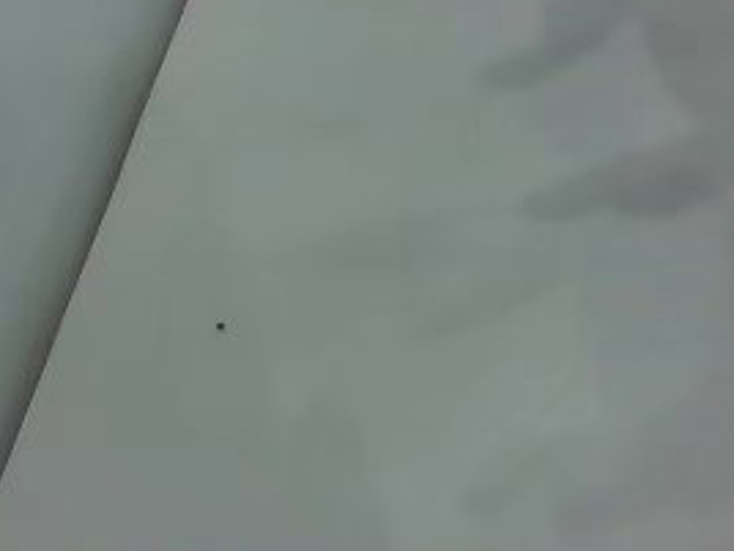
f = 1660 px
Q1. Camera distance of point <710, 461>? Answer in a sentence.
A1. Looking through the camera, point <710, 461> is about 36.4 centimeters away.

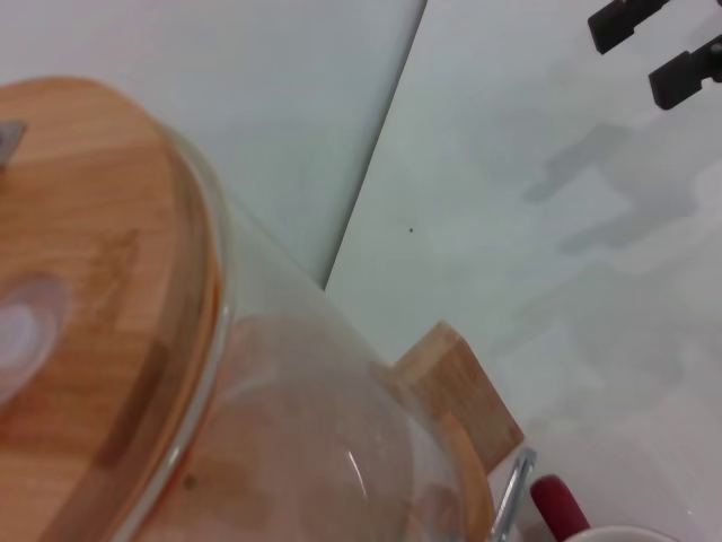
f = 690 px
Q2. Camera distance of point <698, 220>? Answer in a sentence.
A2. Looking through the camera, point <698, 220> is about 39.8 centimeters away.

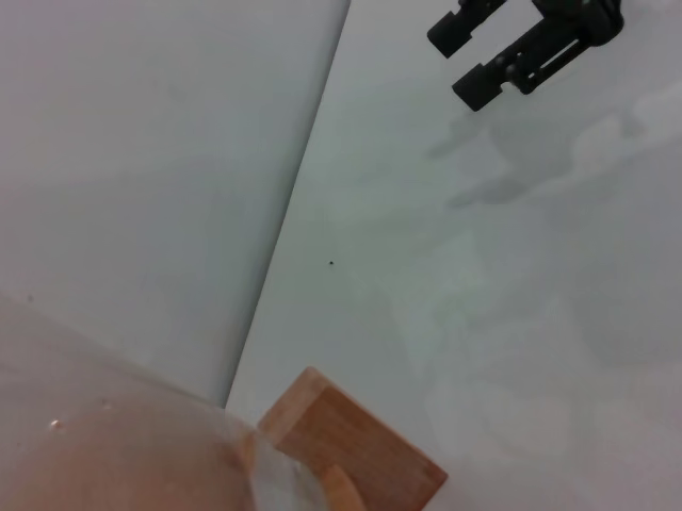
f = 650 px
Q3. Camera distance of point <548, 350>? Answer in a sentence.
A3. Looking through the camera, point <548, 350> is about 32.5 centimeters away.

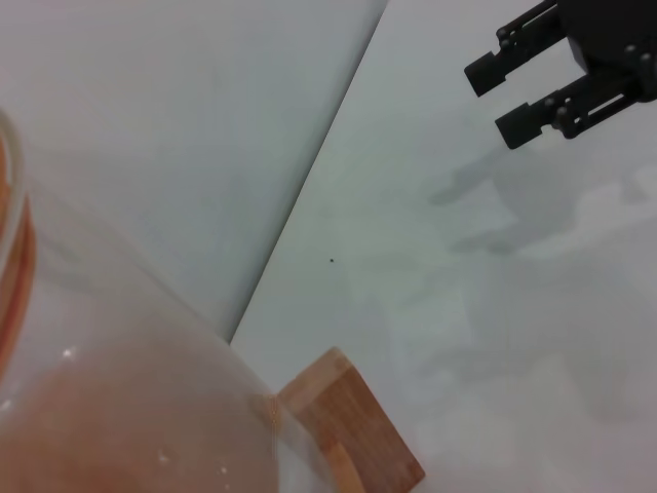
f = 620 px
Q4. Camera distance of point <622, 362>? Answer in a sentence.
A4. Looking through the camera, point <622, 362> is about 33.0 centimeters away.

